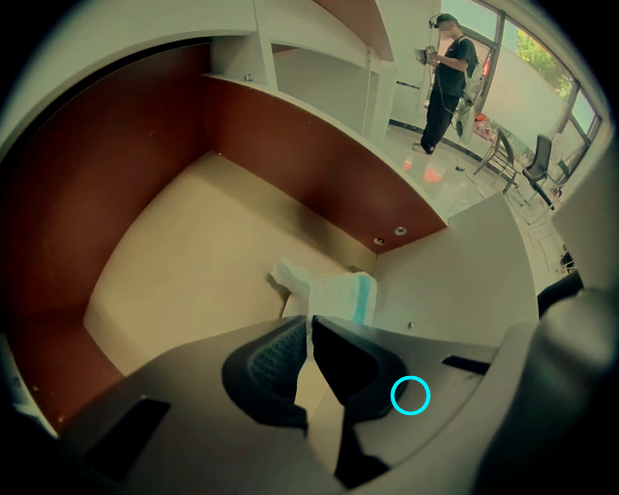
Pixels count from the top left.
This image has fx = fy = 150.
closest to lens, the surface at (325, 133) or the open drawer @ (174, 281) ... the surface at (325, 133)
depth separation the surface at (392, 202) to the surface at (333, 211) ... 4.6 centimeters
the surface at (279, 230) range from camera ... 17.9 centimeters
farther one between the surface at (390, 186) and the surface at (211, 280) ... the surface at (211, 280)
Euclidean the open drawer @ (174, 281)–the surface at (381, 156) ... 23.4 centimeters
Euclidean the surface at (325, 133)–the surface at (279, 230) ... 11.7 centimeters
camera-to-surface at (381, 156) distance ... 9.8 centimeters
